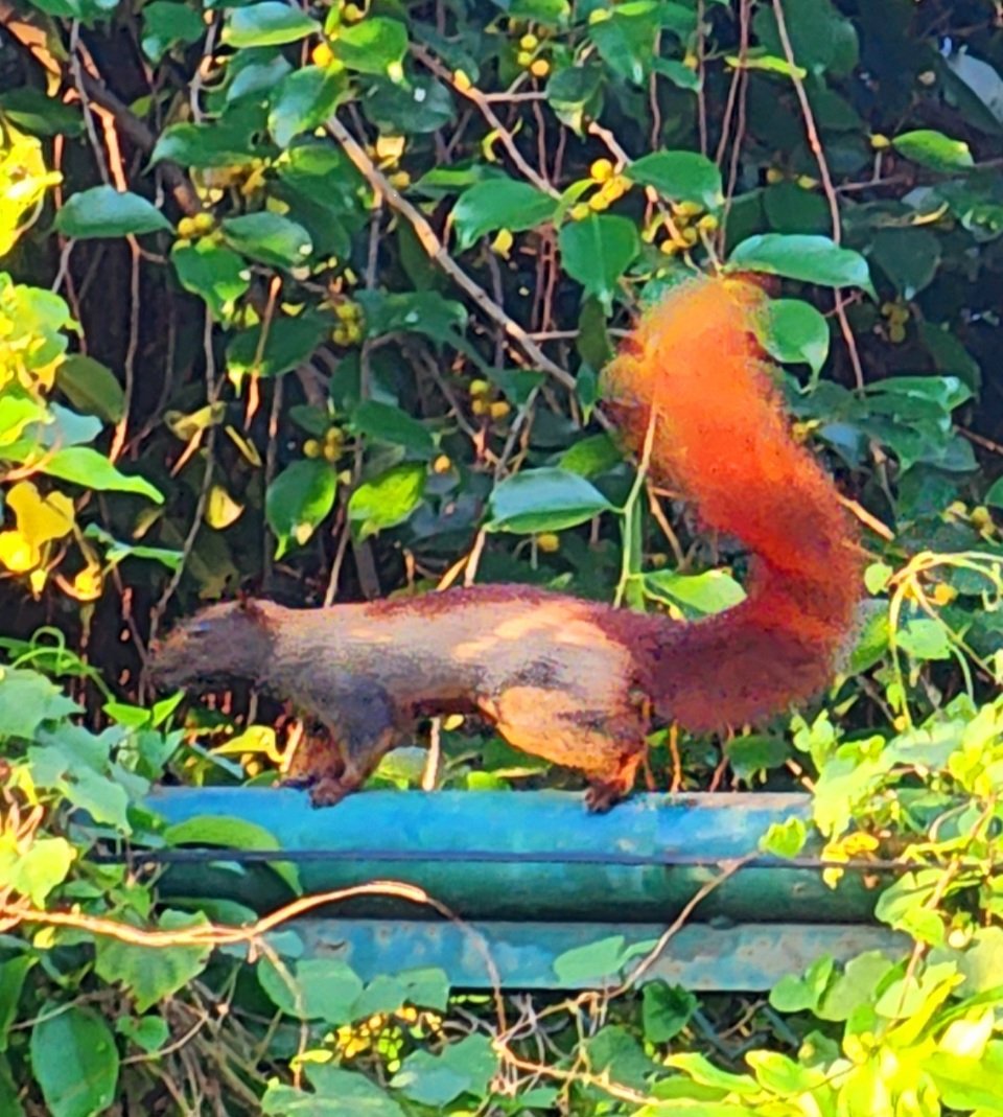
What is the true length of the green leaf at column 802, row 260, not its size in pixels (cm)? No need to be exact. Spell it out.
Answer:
five centimetres
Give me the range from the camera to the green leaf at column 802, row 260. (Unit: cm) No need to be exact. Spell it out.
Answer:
one hundred twelve centimetres
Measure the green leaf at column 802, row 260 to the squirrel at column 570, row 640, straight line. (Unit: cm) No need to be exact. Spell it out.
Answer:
twenty-two centimetres
